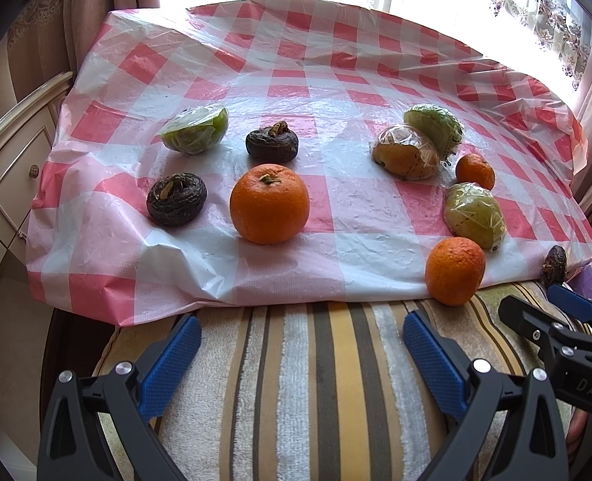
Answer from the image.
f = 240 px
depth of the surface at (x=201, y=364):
9 cm
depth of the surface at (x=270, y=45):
39 cm
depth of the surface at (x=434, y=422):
7 cm
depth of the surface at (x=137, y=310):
10 cm
